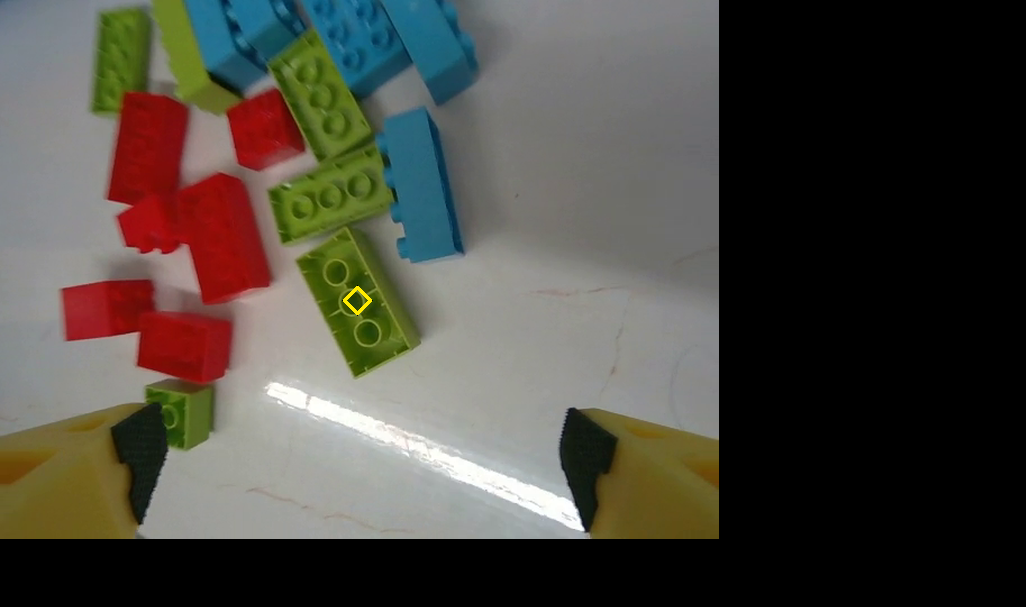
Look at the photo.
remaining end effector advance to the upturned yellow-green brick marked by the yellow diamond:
11 cm
